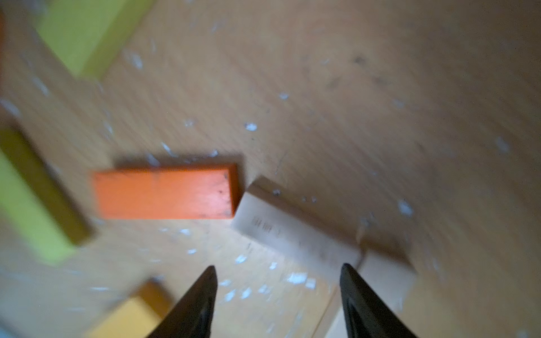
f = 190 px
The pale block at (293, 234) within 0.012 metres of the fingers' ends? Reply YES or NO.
NO
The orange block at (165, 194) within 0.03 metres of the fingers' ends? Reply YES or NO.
NO
